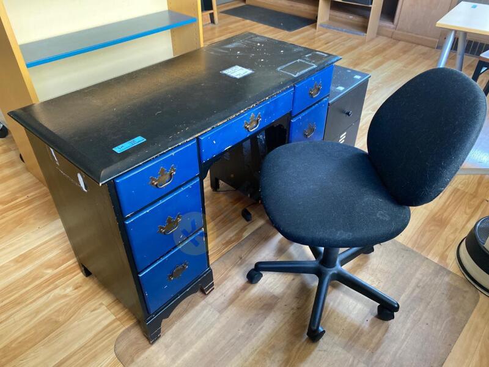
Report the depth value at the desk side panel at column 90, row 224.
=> 5.8 ft.
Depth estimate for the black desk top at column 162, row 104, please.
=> 5.8 ft.
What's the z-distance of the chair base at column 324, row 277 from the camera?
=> 6.7 ft.
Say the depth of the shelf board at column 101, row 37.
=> 7.6 ft.
